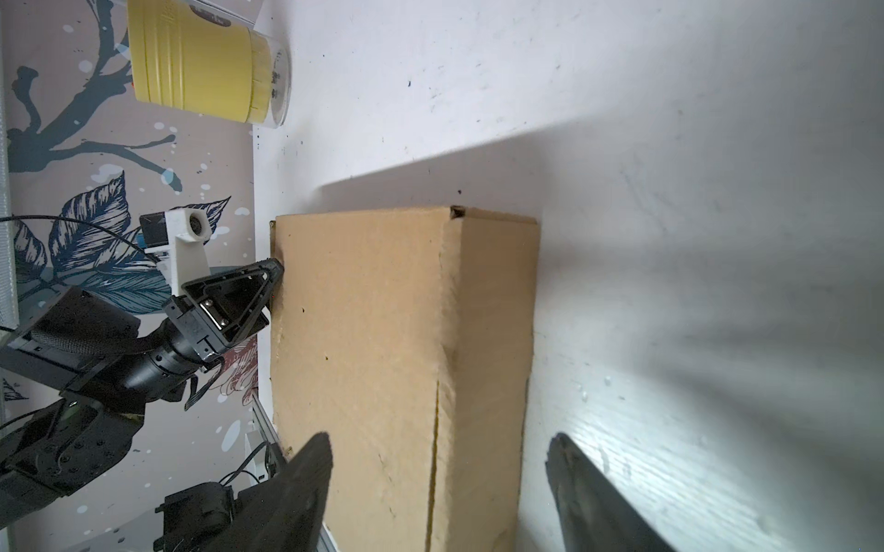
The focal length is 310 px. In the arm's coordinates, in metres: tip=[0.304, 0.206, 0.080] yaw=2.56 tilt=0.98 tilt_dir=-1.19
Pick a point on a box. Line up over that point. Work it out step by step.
Box: at (373, 335)
Spot straight below the gripper: (556, 394)
Offset right in the image ~ -0.064 m
Offset up in the image ~ 0.023 m
Image right, in the arm's axes = (cos(yaw), sin(yaw)) = (cos(2.56), sin(2.56)) = (-0.836, 0.549)
Image up, in the arm's axes = (-sin(yaw), cos(yaw)) = (-0.549, -0.836)
Move = offset right * image right + offset up * image up = -0.064 * (-0.836, 0.549) + 0.023 * (-0.549, -0.836) = (0.041, -0.054) m
Target = tip + move = (0.304, 0.206) + (0.041, -0.054) = (0.345, 0.152) m
Length of the move = sqrt(0.041**2 + (-0.054)**2) = 0.068 m
Lined up before moving (within 0.02 m)? 0.068 >= 0.02, so no
